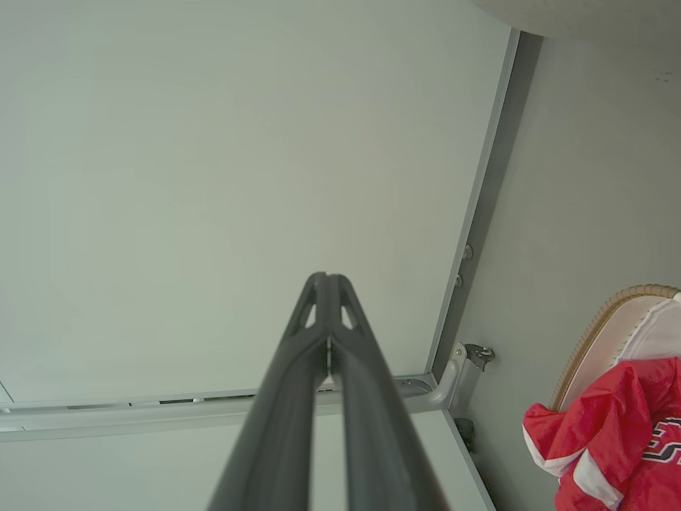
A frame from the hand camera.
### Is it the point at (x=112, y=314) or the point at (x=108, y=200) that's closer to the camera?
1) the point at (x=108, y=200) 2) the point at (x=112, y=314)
1

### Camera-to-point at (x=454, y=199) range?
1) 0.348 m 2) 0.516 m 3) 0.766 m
3

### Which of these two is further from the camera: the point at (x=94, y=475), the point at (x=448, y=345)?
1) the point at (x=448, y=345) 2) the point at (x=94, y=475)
1

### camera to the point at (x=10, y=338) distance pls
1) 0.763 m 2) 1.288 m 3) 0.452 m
1

